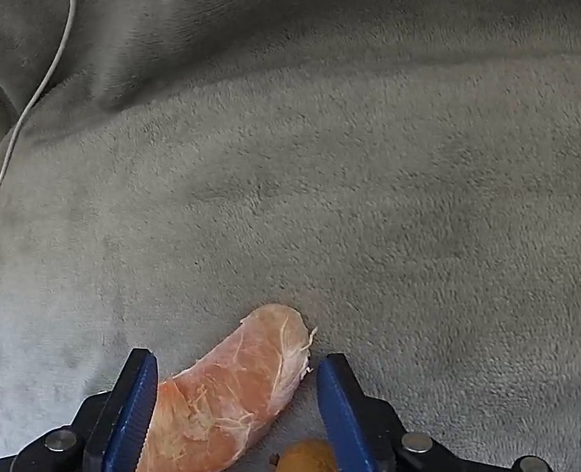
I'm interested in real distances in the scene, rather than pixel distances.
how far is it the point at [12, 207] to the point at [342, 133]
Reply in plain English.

It comes to 18.5 cm.

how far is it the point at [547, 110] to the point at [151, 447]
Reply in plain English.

It comes to 16.3 cm.

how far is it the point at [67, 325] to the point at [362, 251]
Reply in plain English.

It comes to 13.7 cm.

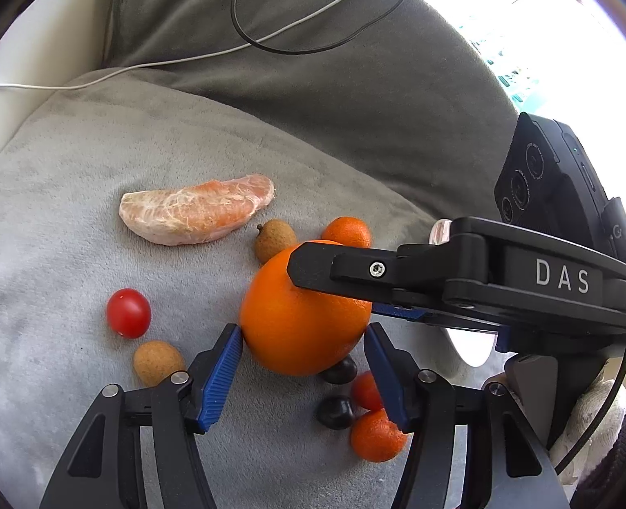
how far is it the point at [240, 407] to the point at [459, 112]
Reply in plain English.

It comes to 32.5 cm.

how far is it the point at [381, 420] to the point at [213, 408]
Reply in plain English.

It comes to 12.3 cm.

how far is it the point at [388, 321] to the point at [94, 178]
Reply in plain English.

It comes to 25.2 cm.

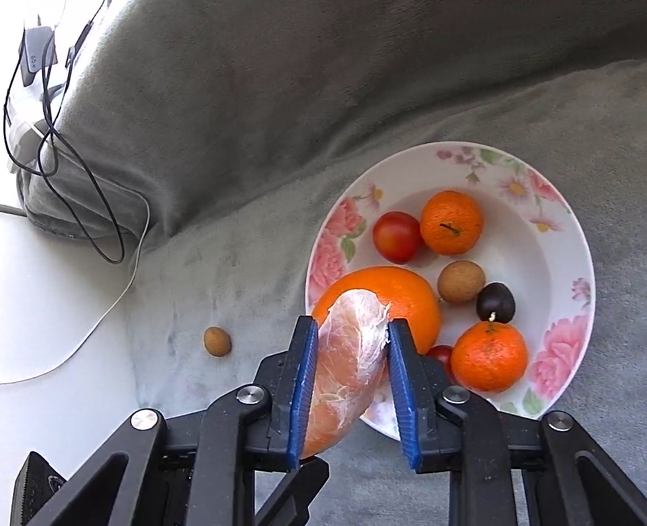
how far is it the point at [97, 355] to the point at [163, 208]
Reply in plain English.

It comes to 25.6 cm.

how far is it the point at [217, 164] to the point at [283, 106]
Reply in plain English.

It comes to 10.1 cm.

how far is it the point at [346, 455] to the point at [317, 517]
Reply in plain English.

It comes to 7.9 cm.

